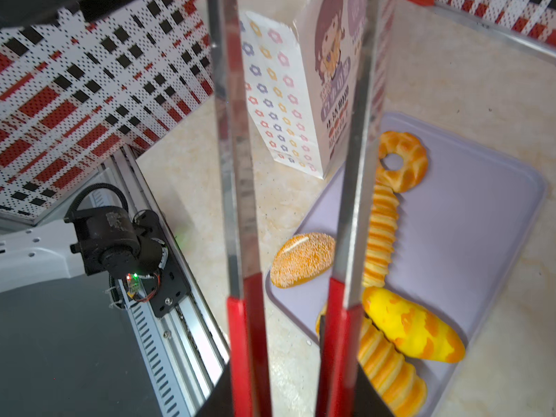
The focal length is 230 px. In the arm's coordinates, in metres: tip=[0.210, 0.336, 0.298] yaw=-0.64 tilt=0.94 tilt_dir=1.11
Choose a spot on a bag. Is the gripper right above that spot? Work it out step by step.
Bag: pixel (300, 90)
Spot straight below the gripper: (334, 327)
Error right in the image ≈ -0.004 m
Error up in the image ≈ 0.214 m
Image right, in the arm's axes = (cos(yaw), sin(yaw)) = (cos(-0.64), sin(-0.64)) = (0.802, -0.597)
Image up, in the arm's axes = (-sin(yaw), cos(yaw)) = (0.597, 0.802)
Move = error right * image right + error up * image up = -0.004 * (0.802, -0.597) + 0.214 * (0.597, 0.802) = (0.125, 0.174) m
Target = tip + move = (0.210, 0.336) + (0.125, 0.174) = (0.335, 0.510) m
Length of the move = sqrt(0.125^2 + 0.174^2) = 0.214 m
Lined up (within 0.02 m)? 0.214 >= 0.02, so no
